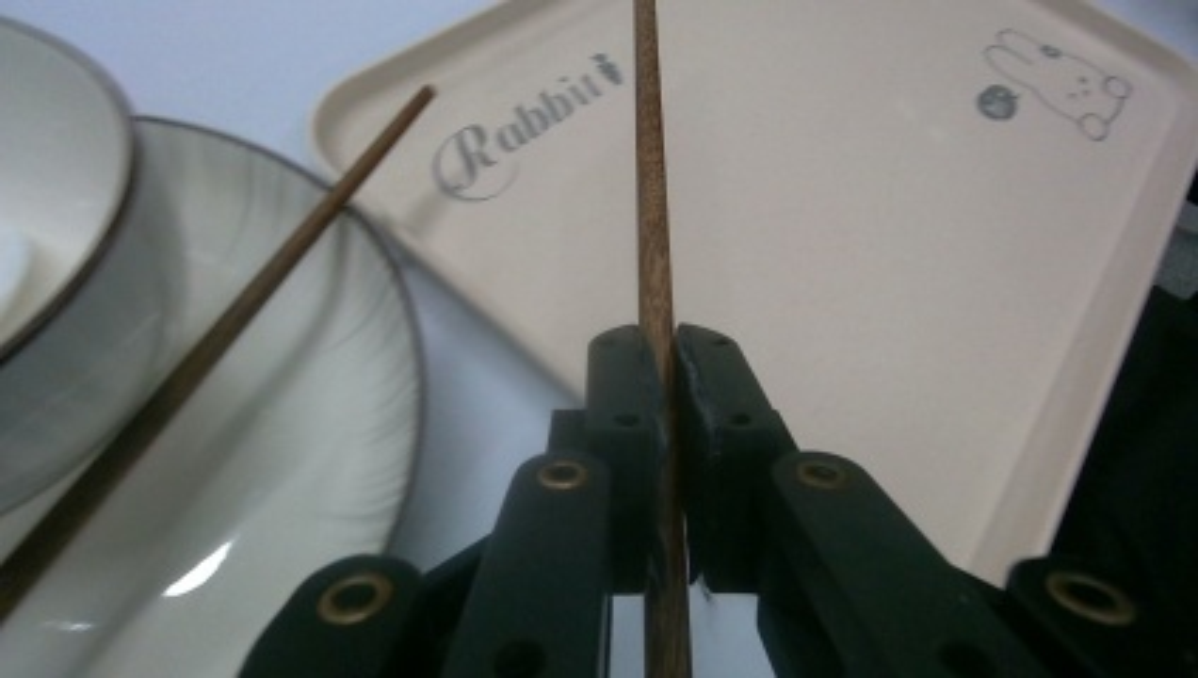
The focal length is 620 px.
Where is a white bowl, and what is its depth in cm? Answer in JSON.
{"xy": [80, 298], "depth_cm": 9.9}
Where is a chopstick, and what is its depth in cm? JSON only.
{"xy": [32, 557], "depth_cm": 11.4}
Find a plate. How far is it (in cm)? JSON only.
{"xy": [264, 490], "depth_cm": 15.2}
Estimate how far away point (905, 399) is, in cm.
20.2
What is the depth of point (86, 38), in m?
0.22
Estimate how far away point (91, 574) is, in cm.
13.8
